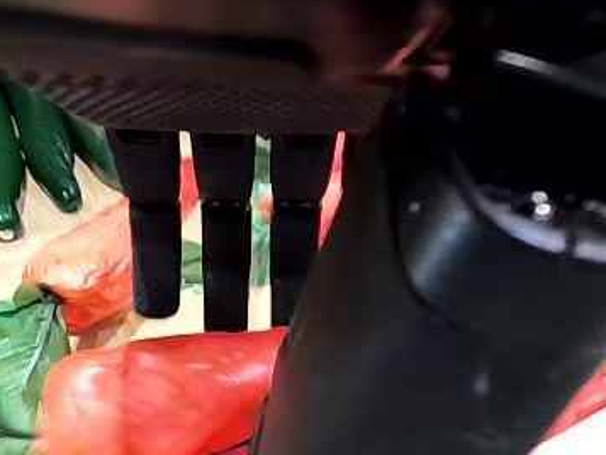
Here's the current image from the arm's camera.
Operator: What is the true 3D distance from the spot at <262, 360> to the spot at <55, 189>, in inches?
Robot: 9.5 in.
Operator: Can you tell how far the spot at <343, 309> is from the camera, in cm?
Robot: 6.1 cm.
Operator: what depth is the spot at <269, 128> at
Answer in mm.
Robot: 85 mm.
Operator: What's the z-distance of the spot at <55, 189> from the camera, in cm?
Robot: 32.7 cm.
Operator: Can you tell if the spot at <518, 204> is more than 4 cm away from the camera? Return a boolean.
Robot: True
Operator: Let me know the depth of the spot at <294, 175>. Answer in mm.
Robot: 144 mm.
